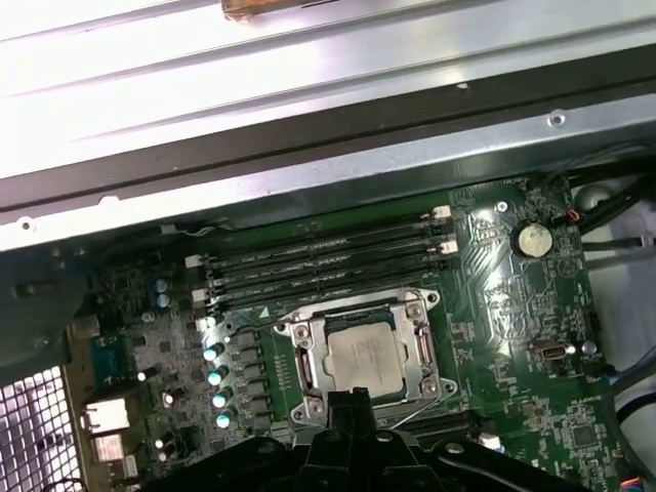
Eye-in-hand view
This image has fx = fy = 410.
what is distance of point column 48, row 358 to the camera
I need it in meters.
Point column 48, row 358 sits about 0.210 meters away.
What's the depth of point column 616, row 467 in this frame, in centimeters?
The depth is 24.3 centimeters.
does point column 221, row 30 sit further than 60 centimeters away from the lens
no
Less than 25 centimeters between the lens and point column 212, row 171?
yes
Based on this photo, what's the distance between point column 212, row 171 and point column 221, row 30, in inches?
It's about 8.7 inches.
